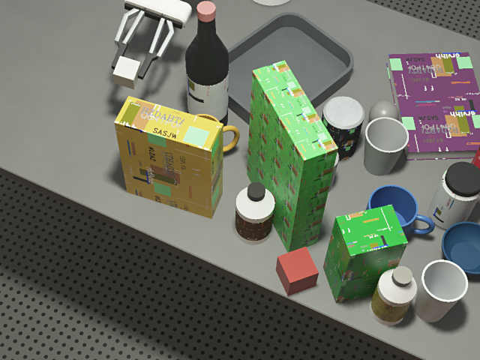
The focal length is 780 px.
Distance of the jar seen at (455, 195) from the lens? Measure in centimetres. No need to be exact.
131 cm.
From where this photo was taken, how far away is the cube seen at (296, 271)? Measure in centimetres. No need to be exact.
129 cm.
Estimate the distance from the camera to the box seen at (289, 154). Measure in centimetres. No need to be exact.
117 cm.
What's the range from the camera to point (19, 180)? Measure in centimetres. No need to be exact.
146 cm.
